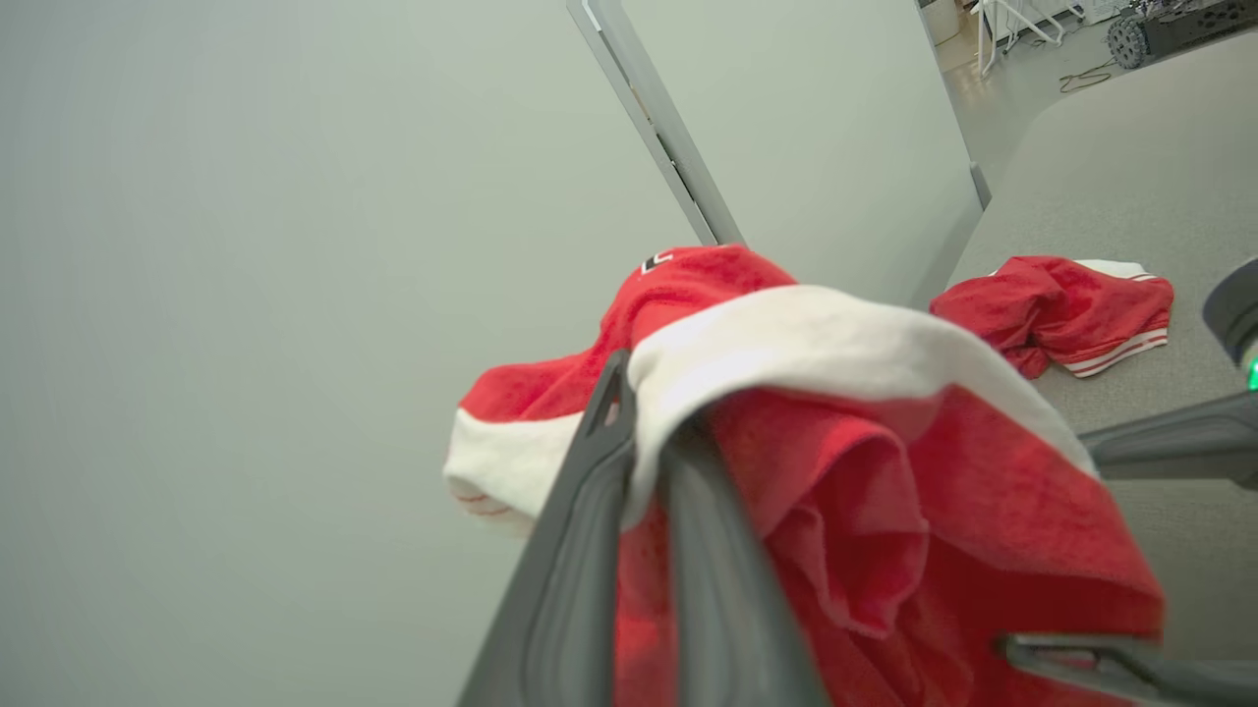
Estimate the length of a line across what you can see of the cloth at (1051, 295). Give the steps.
True size ≈ 10.1 cm
Opposite edges: (1051, 257), (1051, 359)
Size in the image = 359 − 257 = 102 px
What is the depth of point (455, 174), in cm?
52.2
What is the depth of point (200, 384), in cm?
38.8
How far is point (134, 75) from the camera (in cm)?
36.3
